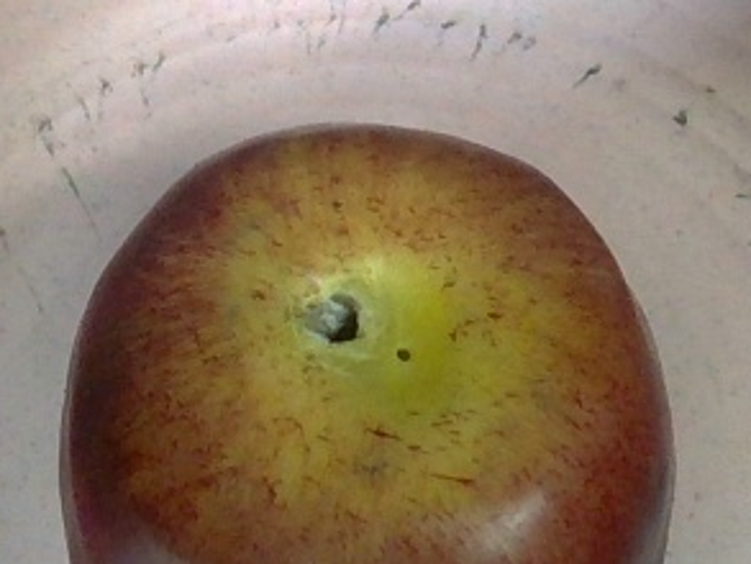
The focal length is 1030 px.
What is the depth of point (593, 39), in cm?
19.1
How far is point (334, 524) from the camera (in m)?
0.094
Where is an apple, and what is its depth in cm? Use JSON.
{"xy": [367, 452], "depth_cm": 9.7}
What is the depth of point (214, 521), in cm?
9.6
